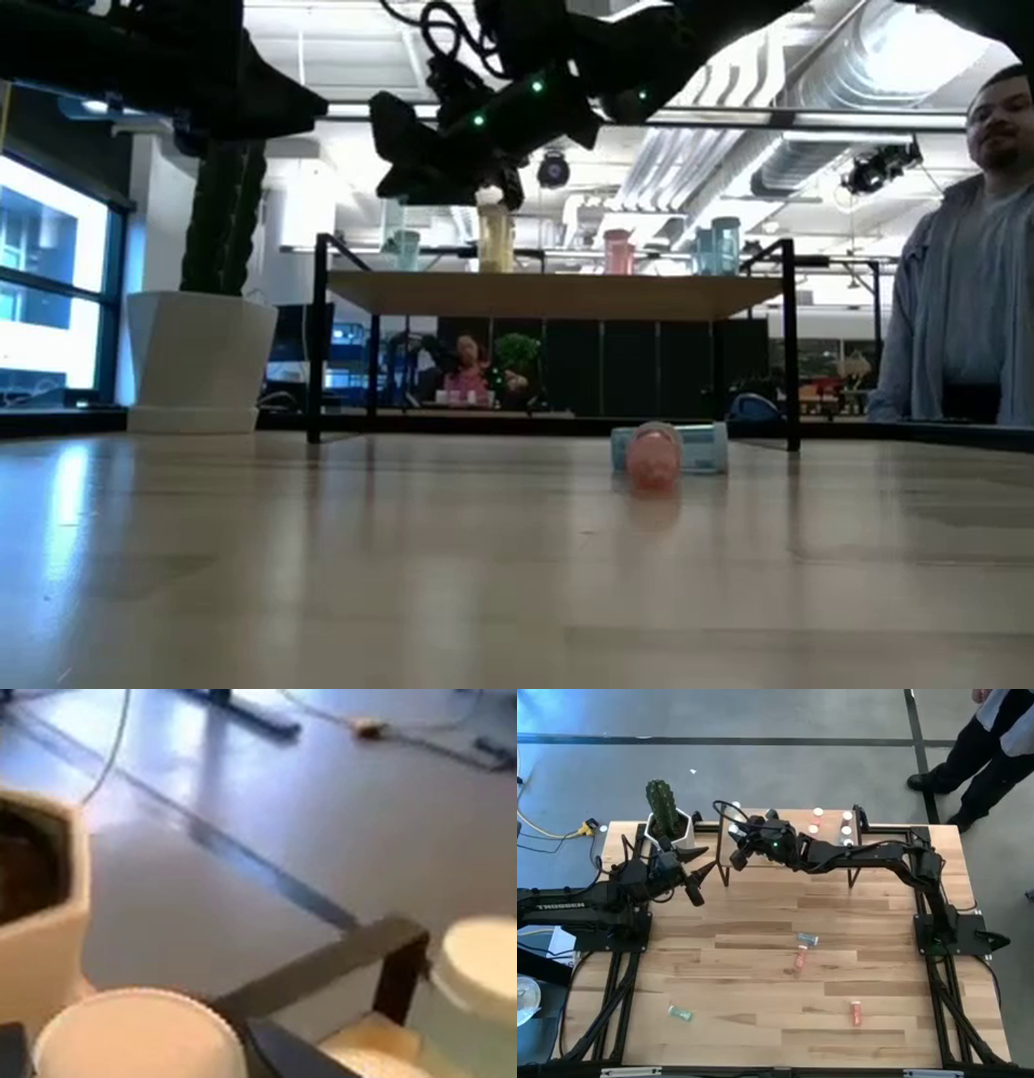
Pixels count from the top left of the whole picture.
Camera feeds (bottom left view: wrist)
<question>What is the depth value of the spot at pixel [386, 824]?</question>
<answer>Somewhere near 254.8 centimetres.</answer>
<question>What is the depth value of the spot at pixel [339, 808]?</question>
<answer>Somewhere near 259.5 centimetres.</answer>
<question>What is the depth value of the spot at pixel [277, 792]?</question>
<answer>Somewhere near 263.6 centimetres.</answer>
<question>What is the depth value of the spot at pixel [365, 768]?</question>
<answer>Somewhere near 284.5 centimetres.</answer>
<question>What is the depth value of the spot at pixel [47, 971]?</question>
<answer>Somewhere near 29.9 centimetres.</answer>
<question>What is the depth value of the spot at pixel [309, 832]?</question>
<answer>Somewhere near 245.3 centimetres.</answer>
